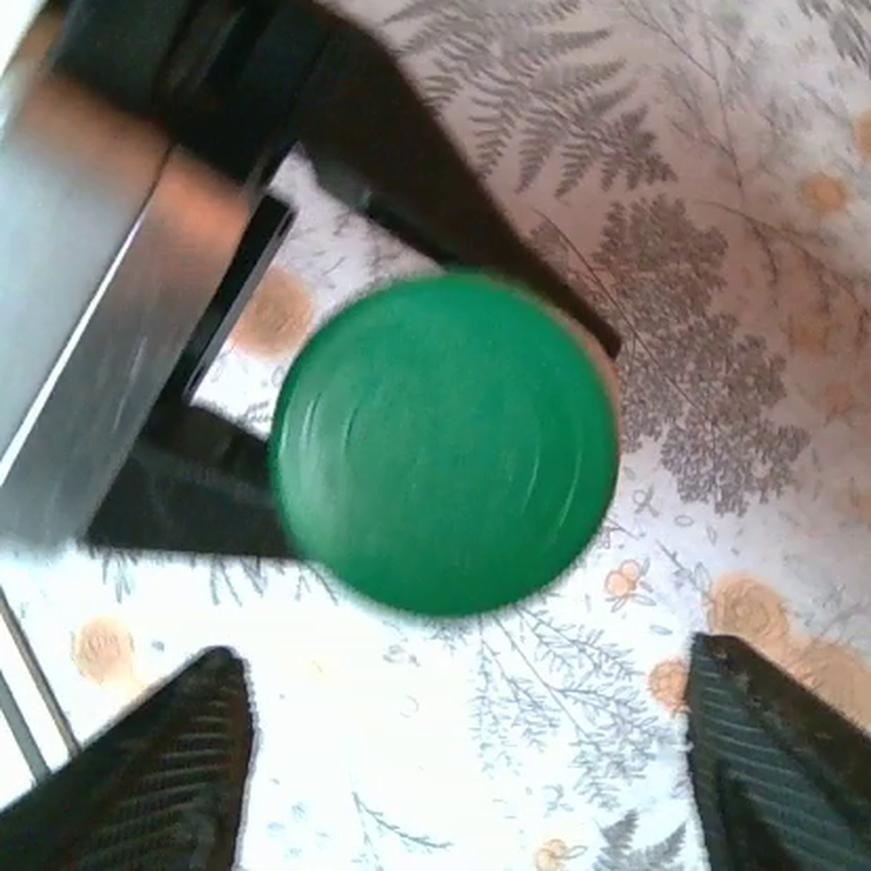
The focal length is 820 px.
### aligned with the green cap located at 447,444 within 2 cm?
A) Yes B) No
B)

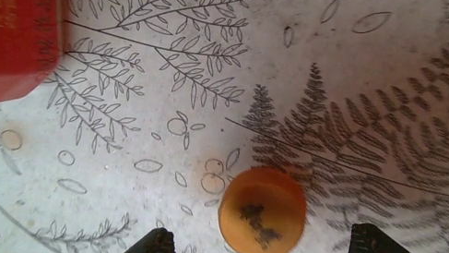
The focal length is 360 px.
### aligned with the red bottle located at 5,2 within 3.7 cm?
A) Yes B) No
B)

